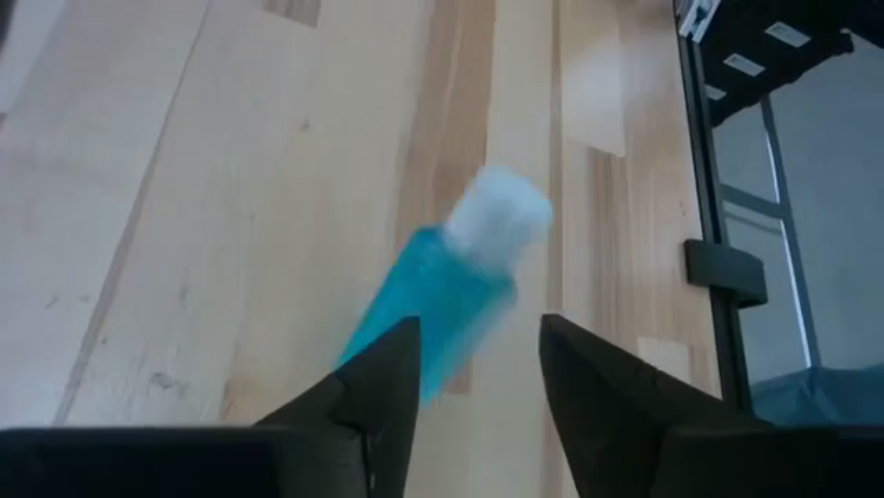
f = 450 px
Lining my fingers up with the bottle takes a sideways move of 0.01 metres left.
According to the wrist camera, the bottle sits relative to the claw's center line at 0.01 metres up.
